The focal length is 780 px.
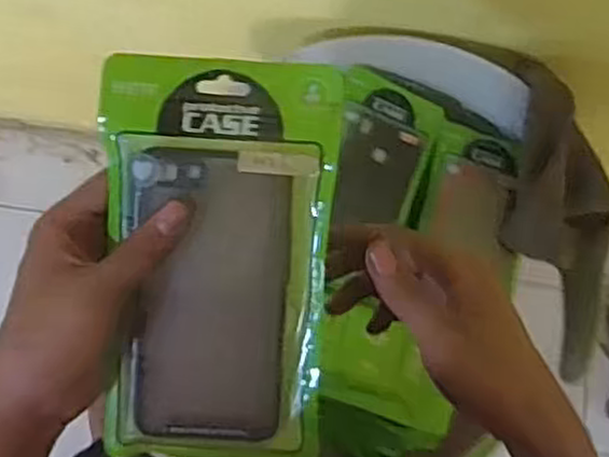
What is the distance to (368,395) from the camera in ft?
2.466

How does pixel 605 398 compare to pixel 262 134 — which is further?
pixel 605 398

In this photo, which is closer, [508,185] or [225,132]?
[225,132]

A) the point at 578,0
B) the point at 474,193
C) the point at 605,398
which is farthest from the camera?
the point at 605,398

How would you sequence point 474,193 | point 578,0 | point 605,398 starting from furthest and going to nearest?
point 605,398, point 474,193, point 578,0

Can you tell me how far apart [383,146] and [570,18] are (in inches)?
8.56

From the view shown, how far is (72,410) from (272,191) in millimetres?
145

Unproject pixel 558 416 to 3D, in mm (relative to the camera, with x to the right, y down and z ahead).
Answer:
(127, 94, 389)

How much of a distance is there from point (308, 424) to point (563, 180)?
0.447m

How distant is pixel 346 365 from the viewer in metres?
0.753

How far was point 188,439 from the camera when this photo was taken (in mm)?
409

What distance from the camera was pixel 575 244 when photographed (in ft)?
2.591

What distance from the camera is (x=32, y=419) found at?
0.368 metres

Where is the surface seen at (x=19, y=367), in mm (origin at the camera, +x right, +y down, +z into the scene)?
(-132, 64, 365)

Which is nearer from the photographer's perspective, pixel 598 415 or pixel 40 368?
pixel 40 368

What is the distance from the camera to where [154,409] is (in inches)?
15.77

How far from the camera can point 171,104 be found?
0.366 metres

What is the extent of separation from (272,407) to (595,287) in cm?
51.5

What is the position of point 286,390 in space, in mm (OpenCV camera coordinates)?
(-9, 83, 402)

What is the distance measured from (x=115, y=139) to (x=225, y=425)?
0.515 feet

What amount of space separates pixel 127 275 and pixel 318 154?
0.348 feet

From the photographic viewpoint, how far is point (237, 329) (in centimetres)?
39.3

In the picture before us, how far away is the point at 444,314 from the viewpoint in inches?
14.58
